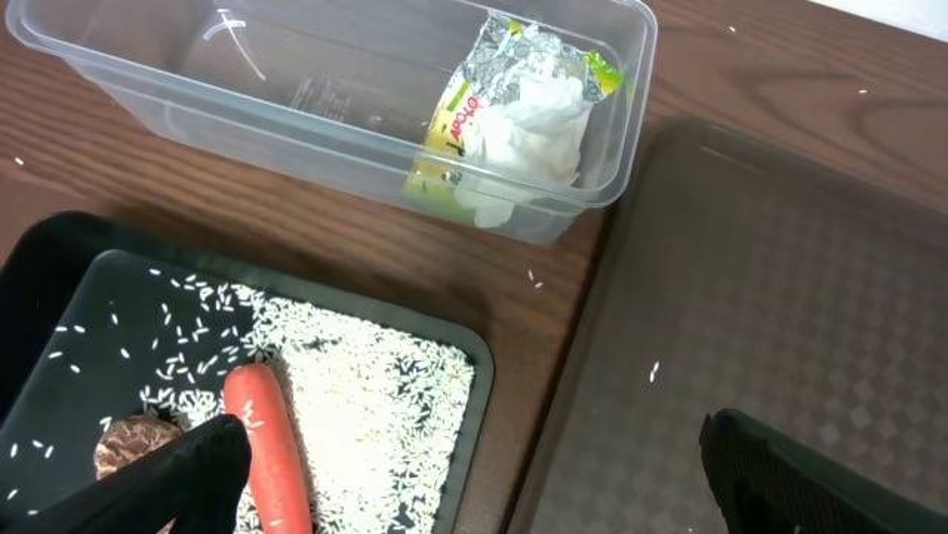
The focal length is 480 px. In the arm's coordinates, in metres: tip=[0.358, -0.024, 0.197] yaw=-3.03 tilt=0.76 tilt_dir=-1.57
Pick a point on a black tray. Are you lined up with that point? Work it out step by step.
Black tray: at (80, 261)
Spot straight below the gripper: (439, 424)
Offset right in the image ≈ -0.221 m
Offset up in the image ≈ 0.091 m
Image right, in the arm's axes = (cos(yaw), sin(yaw)) = (cos(-3.03), sin(-3.03)) = (-0.994, -0.111)
Image up, in the arm's axes = (-sin(yaw), cos(yaw)) = (0.111, -0.994)
Move = offset right × image right + offset up × image up = -0.221 × (-0.994, -0.111) + 0.091 × (0.111, -0.994) = (0.230, -0.066) m
Goal = tip + move = (0.358, -0.024) + (0.230, -0.066) = (0.588, -0.090) m
Distance to move = √(0.230² + (-0.066)²) = 0.239 m
Lined up (within 0.02 m)? 0.239 ≥ 0.02, so no
